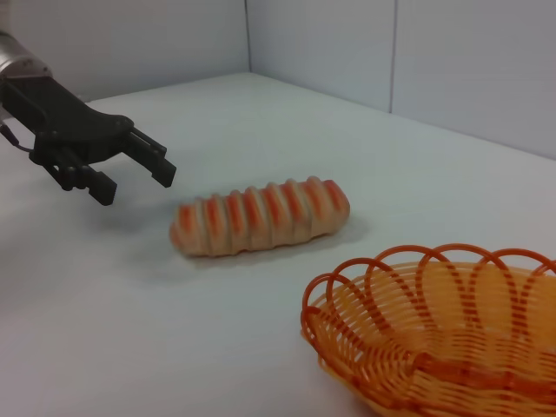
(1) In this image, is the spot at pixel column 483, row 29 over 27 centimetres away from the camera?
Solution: yes
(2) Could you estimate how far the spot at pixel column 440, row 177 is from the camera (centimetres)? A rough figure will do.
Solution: 53 centimetres
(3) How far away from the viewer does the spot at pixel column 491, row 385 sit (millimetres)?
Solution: 276 millimetres
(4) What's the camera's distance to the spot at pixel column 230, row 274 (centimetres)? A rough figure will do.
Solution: 40 centimetres
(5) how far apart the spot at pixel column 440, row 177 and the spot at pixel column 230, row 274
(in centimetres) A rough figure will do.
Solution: 25 centimetres
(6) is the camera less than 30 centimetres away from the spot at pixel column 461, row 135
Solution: no
